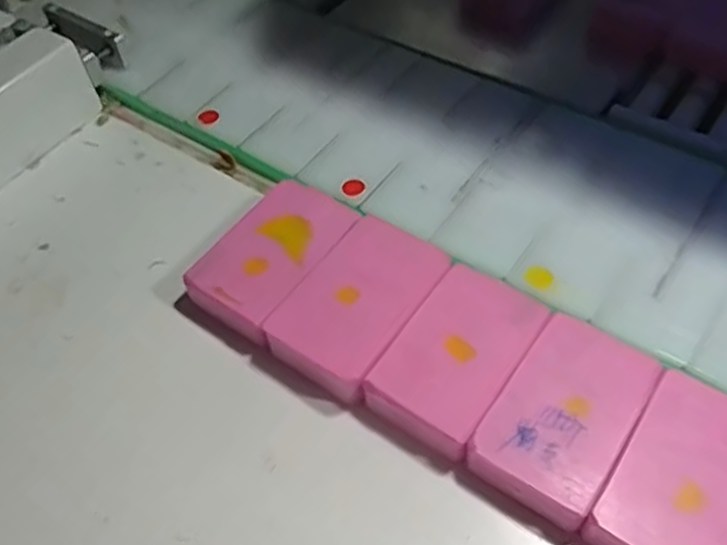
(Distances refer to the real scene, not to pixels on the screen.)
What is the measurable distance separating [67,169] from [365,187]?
0.525ft

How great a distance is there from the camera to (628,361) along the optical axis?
0.832 feet

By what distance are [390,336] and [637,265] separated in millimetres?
111

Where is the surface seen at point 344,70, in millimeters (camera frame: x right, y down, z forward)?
(-10, -113, 395)

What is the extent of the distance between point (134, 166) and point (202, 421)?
0.157m

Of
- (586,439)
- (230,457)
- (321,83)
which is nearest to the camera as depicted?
(586,439)

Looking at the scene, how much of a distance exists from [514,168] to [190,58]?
202 millimetres

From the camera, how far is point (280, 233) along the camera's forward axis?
0.986 ft

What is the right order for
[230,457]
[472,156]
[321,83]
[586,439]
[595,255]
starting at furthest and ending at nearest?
[321,83] → [472,156] → [595,255] → [230,457] → [586,439]

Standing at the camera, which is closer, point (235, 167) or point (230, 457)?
point (230, 457)

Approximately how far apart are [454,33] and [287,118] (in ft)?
0.445

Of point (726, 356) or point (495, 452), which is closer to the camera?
point (495, 452)

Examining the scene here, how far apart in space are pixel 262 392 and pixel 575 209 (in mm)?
158

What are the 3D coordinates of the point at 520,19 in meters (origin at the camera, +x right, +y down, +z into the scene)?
(0.094, -0.151, 0.421)

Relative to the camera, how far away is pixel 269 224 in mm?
303

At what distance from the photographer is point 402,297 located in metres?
0.276

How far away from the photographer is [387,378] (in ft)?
0.843

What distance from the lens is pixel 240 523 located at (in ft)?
0.811

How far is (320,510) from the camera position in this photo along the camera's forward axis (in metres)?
0.248

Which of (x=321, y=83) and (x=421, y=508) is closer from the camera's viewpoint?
(x=421, y=508)

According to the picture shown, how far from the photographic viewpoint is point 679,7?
375 mm

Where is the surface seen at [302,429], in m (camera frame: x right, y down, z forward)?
(-0.023, 0.060, 0.268)

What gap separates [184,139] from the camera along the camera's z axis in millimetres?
373
